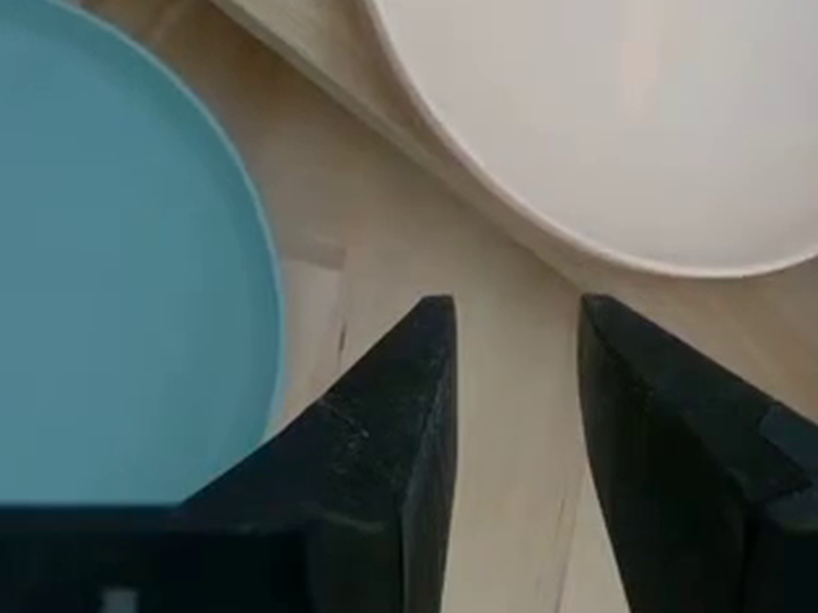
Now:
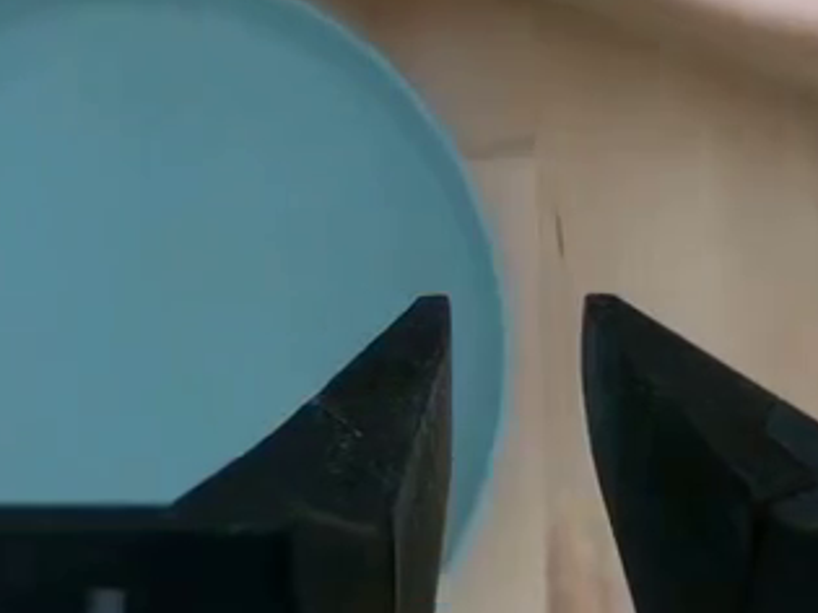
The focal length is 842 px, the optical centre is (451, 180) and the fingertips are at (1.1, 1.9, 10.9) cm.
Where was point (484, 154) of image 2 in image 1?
[297, 255]
